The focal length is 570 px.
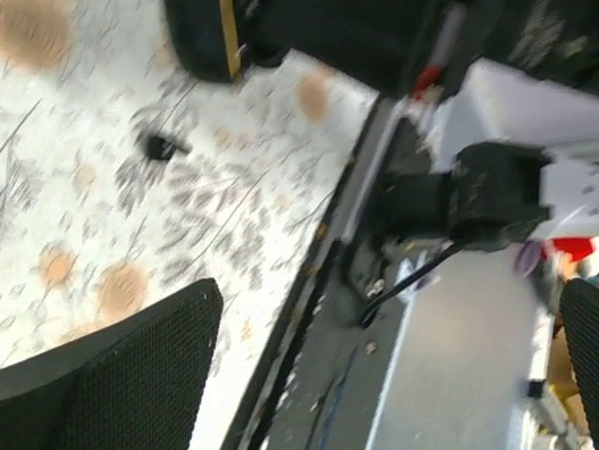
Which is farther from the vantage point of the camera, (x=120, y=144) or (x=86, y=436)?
(x=120, y=144)

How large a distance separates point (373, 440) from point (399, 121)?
0.30m

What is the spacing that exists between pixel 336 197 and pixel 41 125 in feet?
0.79

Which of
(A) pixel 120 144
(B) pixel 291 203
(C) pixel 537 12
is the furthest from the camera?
(B) pixel 291 203

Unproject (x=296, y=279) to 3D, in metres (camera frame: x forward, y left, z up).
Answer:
(0.442, 0.000, -0.042)

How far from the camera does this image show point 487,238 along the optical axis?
0.44 m

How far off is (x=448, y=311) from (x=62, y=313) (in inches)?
17.25

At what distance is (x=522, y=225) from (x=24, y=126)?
33.4 centimetres

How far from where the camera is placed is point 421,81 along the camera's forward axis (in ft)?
0.82

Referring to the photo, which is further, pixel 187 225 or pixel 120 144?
pixel 187 225

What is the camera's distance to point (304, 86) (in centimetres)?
46.1

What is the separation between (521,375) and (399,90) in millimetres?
677

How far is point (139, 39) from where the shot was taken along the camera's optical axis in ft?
1.14

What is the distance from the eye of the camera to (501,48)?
0.788 ft

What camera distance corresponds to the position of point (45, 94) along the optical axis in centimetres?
30.5

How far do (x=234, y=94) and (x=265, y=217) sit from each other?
0.289 feet

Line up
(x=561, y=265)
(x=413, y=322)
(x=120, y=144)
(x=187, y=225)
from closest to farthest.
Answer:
(x=120, y=144) < (x=187, y=225) < (x=413, y=322) < (x=561, y=265)

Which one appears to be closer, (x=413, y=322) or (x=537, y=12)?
(x=537, y=12)

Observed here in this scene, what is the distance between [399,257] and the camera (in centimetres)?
53.8

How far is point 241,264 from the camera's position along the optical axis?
398 millimetres

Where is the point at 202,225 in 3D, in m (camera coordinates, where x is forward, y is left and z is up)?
(0.375, 0.059, 0.000)

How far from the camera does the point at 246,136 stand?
409 millimetres

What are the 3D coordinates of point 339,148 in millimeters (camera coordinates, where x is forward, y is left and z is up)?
(493, -36, 66)
